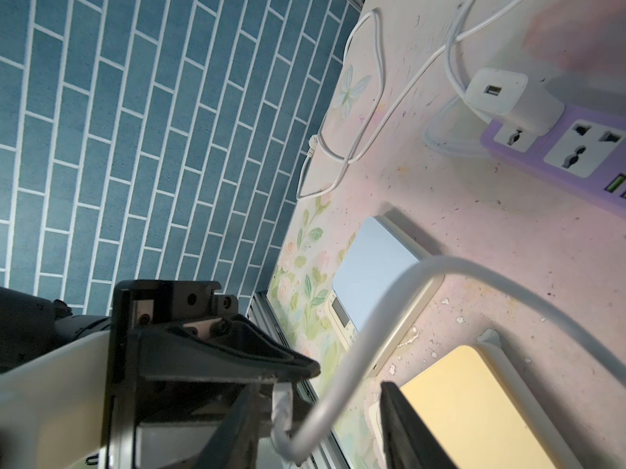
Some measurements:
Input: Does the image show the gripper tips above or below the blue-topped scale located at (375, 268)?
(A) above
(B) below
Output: (B) below
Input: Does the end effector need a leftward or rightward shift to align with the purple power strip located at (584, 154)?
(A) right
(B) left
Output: (A) right
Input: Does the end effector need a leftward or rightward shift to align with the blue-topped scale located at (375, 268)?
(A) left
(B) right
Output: (B) right
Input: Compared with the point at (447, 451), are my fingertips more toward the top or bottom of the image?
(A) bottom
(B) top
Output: (B) top
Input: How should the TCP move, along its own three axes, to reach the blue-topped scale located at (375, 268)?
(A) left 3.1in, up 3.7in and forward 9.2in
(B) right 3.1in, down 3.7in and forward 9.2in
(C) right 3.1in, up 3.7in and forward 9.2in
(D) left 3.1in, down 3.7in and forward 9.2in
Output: (B) right 3.1in, down 3.7in and forward 9.2in
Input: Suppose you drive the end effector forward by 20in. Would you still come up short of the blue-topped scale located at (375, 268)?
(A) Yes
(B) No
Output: (B) No
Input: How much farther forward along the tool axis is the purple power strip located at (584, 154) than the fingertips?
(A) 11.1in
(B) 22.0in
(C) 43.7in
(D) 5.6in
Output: (D) 5.6in
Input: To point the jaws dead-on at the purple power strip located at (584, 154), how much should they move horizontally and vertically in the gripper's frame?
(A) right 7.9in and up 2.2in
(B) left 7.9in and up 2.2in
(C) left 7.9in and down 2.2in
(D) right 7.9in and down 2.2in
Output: (A) right 7.9in and up 2.2in
